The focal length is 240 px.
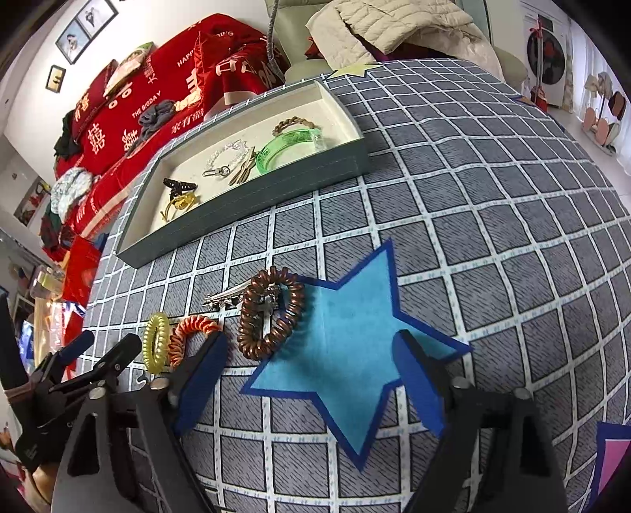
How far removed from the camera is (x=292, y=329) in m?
0.143

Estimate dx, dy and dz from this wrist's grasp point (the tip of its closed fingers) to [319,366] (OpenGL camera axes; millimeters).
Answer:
(5, -19, -4)

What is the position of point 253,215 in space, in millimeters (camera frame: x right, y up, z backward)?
(-50, 49, -213)

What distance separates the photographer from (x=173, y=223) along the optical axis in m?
0.200

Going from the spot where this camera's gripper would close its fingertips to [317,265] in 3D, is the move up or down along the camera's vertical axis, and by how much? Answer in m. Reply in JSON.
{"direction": "up", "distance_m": 0.039}

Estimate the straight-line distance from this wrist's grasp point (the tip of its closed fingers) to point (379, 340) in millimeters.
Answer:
39

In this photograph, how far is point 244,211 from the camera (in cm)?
20.8

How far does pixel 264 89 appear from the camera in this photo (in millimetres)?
745

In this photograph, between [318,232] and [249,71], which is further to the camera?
[249,71]

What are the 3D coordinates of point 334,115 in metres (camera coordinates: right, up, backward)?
(0.032, 0.191, -0.255)

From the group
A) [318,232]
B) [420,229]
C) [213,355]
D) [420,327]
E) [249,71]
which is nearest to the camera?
[213,355]

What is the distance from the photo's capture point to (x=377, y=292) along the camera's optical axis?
0.143 meters

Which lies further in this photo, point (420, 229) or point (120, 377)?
point (120, 377)

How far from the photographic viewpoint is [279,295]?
0.164 m

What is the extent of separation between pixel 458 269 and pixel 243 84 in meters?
0.989

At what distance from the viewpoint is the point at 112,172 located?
1.085m

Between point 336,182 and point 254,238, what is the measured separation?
0.084 m

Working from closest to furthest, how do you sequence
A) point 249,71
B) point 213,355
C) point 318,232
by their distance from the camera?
point 213,355 → point 318,232 → point 249,71

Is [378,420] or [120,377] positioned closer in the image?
[378,420]

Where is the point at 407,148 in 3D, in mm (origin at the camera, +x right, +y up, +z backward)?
(92, 112, -193)

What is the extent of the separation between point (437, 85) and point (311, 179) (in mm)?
279

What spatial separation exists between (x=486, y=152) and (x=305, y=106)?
0.833 feet

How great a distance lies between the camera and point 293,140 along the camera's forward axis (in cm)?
24.1

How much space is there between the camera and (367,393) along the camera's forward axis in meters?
0.117

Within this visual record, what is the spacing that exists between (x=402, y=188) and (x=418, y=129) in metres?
0.096

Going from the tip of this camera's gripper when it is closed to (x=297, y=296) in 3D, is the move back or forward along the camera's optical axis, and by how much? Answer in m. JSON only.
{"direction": "forward", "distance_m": 0.022}

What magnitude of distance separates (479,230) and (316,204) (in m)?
0.129
